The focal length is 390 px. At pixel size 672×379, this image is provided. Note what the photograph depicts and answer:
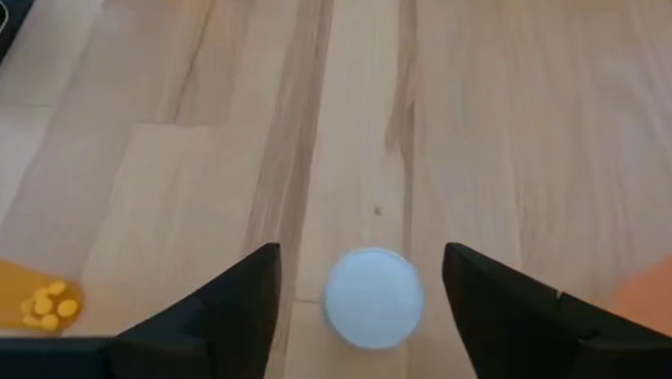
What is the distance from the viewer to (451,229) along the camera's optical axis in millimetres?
172

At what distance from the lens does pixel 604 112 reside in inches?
7.67

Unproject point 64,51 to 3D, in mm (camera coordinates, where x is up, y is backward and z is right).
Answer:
(79, -217, -156)

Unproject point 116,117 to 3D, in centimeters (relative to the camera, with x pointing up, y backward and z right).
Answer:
(3.8, -19.9, -11.5)

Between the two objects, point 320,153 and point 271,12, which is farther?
point 271,12

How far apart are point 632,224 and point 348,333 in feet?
0.485

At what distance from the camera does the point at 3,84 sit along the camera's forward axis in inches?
8.20

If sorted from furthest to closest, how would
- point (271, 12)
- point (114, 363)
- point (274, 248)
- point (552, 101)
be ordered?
point (271, 12)
point (552, 101)
point (274, 248)
point (114, 363)

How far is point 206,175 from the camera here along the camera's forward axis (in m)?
0.185

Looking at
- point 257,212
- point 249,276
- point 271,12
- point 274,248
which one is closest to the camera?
point 249,276

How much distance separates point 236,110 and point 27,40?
0.140 m

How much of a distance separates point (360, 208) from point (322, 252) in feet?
0.085

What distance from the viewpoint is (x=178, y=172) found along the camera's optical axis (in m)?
0.186

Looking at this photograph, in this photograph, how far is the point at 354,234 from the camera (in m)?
0.172

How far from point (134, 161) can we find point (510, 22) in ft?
0.702

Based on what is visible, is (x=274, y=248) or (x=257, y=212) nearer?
(x=274, y=248)

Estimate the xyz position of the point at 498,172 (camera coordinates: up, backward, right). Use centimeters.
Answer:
(0.8, -18.3, 7.5)

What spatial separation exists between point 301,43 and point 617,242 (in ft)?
0.590

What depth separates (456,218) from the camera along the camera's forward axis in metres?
0.174

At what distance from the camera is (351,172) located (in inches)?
7.23

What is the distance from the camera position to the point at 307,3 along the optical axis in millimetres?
227

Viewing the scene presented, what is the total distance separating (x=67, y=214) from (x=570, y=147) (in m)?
0.240
